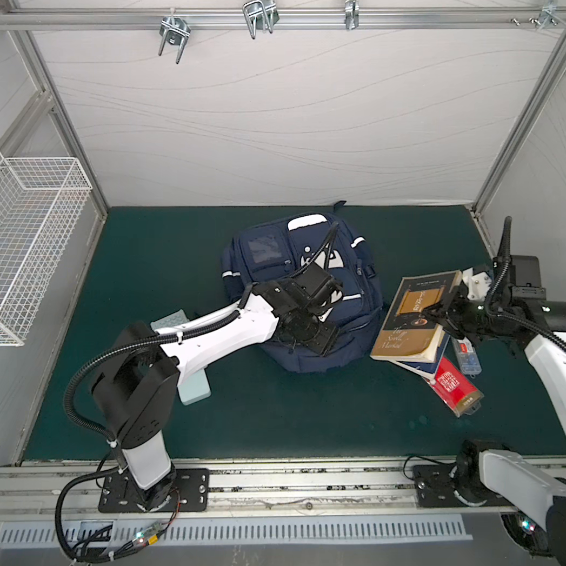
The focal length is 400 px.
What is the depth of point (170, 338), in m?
0.487
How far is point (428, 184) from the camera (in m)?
1.215
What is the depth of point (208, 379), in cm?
89.1
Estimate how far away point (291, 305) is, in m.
0.604
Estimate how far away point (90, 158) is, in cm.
112.1
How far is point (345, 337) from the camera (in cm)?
89.9
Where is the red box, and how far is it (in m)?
(460, 394), 0.861 m
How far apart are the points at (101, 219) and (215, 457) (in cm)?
81.7
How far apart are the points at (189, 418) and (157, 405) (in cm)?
44.2
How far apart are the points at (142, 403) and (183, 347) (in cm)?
7.5
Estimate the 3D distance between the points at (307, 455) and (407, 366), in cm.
29.8
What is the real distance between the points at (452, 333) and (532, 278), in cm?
17.7
